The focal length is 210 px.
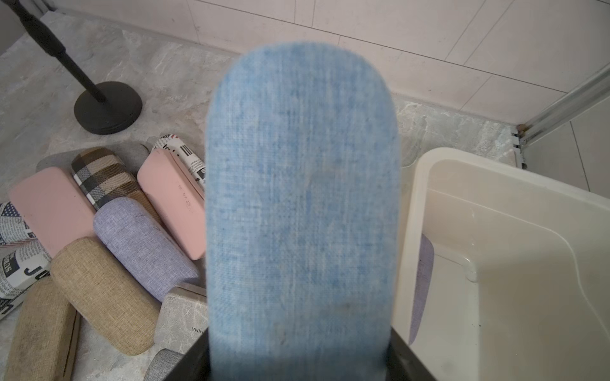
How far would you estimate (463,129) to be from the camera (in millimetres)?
463

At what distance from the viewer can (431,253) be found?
0.347m

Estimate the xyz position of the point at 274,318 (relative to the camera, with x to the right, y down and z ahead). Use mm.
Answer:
(-6, 33, 64)

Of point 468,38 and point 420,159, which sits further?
point 468,38

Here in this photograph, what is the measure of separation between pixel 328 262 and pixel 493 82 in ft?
1.932

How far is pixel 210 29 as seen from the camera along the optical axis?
0.470 meters

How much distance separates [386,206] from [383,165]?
12 mm

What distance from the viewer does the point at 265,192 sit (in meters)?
0.060

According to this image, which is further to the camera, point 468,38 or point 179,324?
point 468,38

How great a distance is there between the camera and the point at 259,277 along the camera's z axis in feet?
0.207

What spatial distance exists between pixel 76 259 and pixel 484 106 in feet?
2.534

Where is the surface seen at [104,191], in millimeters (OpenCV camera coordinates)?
(-281, -14, 314)

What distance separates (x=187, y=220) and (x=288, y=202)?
295mm

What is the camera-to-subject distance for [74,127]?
418mm

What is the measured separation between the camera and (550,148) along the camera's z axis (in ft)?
1.446

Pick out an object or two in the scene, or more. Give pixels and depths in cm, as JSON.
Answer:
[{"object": "light blue case", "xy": [301, 204], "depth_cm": 6.1}]

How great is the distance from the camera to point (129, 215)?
287 millimetres

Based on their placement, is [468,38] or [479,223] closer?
[479,223]
